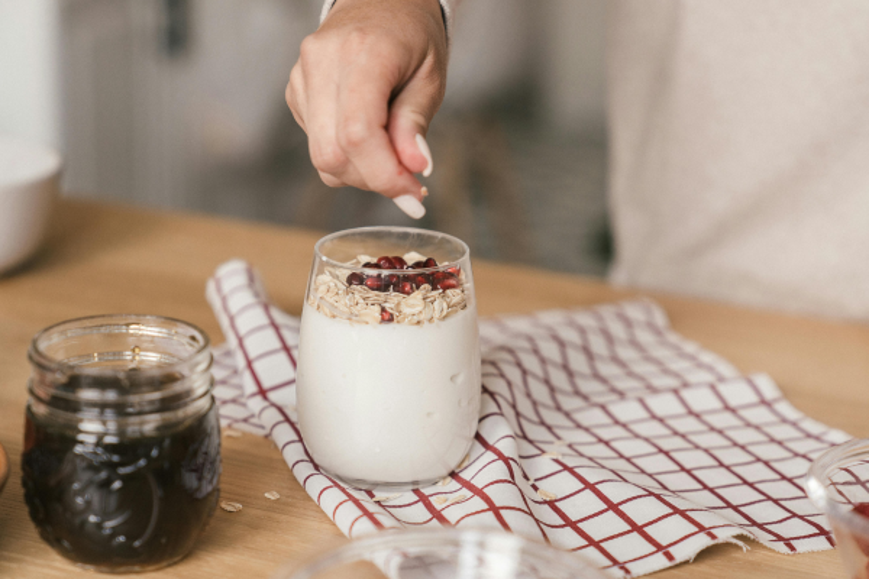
(1) Compute the depth difference, pixel column 258, row 421 minus the jar of dark honey at pixel column 120, row 440. Measure in cm. Format: JSON
Solution: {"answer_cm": 16.8}
(2) Looking at this photo, what's the depth of the glass of yogurt at pixel column 390, row 358? Measure in cm. Format: JSON
Solution: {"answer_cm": 58.9}
(3) Taking 30 centimetres as the threshold, is the granola topping at pixel column 390, row 291 beyond it from the camera? Format: JSON
Solution: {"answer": true}
(4) What's the distance from my viewpoint to pixel column 771, row 479? Measure in cm. Format: JSON
Solution: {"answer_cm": 66.1}
(5) Need depth of pixel column 571, row 495 from the camera. Measure in cm. Format: JSON
Solution: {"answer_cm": 62.9}
(6) distance from the granola topping at pixel column 390, row 291 to the jar of dark honey at pixel column 120, row 440? Measure in cm. Format: JSON
Solution: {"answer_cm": 13.6}
